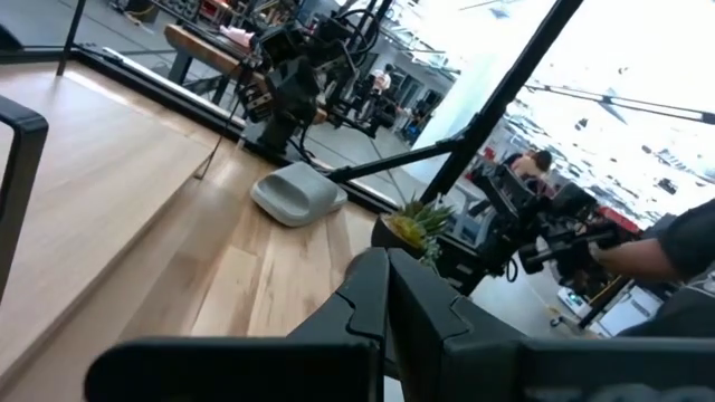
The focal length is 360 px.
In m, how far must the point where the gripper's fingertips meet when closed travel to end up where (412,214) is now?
0.523

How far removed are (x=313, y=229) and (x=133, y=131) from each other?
276 mm

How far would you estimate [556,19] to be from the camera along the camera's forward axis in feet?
2.236

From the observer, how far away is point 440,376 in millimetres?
61

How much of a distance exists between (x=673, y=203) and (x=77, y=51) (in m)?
4.550

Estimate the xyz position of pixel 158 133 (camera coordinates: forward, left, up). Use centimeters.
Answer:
(45.3, 25.5, 8.9)

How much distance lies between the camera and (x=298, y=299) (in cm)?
39.9

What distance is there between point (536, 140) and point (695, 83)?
1350 mm

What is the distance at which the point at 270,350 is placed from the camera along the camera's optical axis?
0.034 m

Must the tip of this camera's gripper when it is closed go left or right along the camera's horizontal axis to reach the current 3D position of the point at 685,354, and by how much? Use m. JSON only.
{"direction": "right", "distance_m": 0.022}

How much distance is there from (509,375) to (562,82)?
461.5 centimetres

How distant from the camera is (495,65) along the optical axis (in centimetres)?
387.5

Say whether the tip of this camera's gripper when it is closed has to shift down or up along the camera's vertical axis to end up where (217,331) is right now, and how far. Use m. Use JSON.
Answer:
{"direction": "down", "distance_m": 0.088}

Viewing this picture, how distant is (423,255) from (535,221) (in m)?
0.393

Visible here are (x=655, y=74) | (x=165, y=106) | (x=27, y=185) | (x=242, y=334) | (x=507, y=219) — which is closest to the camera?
(x=27, y=185)

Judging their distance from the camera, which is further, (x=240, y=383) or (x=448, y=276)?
(x=448, y=276)

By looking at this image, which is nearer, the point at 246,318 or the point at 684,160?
the point at 246,318

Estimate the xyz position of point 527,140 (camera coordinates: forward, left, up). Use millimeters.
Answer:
(4005, -1865, 712)

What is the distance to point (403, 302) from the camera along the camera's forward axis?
0.081m

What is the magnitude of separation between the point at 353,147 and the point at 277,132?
328.9 centimetres

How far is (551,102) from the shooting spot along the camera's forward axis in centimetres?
383.9

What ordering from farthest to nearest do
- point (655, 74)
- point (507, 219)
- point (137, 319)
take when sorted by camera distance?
point (655, 74) > point (507, 219) > point (137, 319)

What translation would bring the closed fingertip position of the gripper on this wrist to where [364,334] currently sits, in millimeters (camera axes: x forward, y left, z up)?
(-51, 9, -2)

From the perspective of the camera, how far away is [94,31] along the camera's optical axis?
10.816 feet

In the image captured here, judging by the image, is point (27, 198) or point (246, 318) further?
point (246, 318)

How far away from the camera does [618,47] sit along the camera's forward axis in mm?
3449

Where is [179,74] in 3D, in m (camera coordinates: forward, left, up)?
(1.603, 0.807, 0.580)
